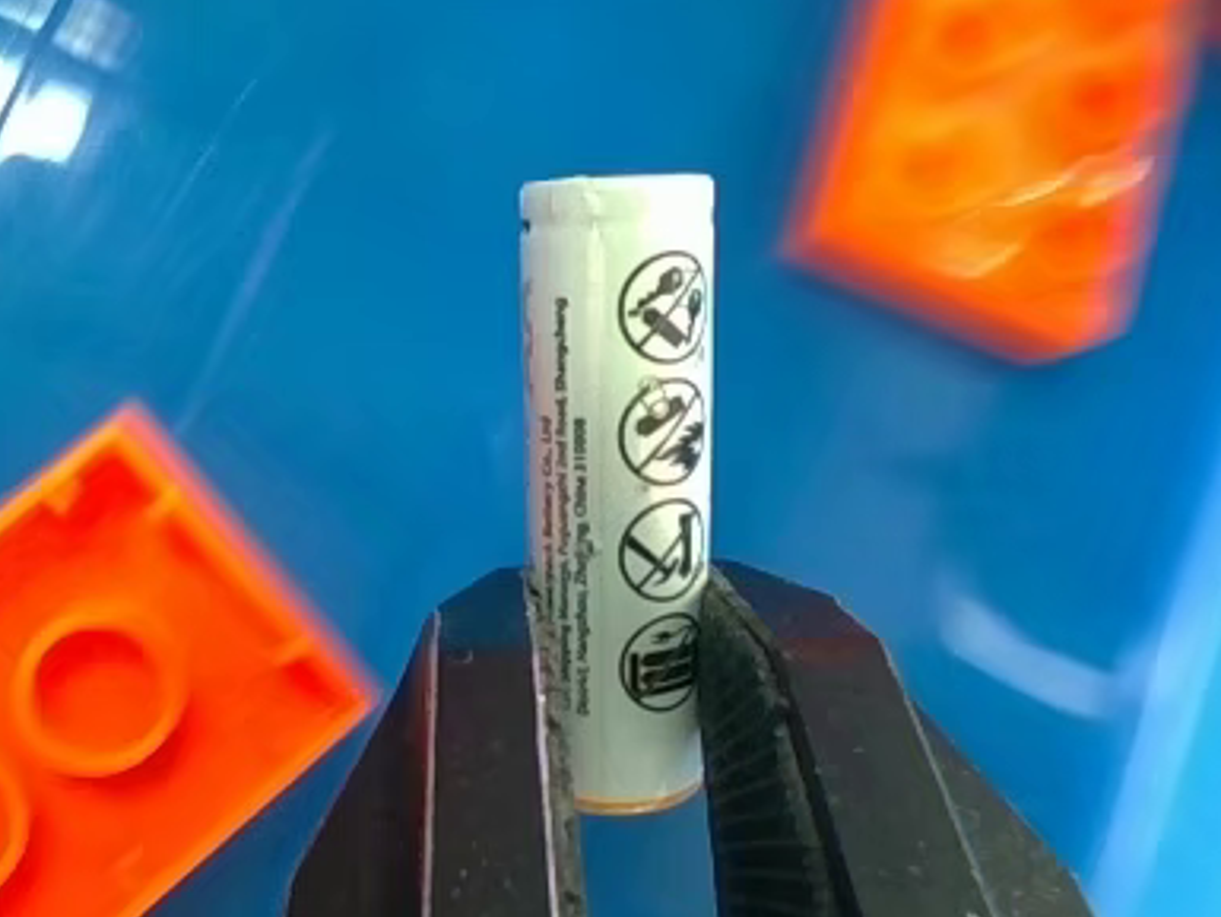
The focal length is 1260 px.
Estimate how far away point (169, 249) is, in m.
0.124
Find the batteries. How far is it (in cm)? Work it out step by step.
Position in the image: (616, 502)
Endpoints: (618, 176), (618, 813)
Size in the image = 813 - 176 = 637 px
Real size ≈ 4.8 cm
Depth = focal length · real size / size in the image = 1260 · 4.8 / 637 = 9.5 cm
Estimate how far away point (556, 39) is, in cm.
13.6
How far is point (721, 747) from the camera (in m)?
0.087
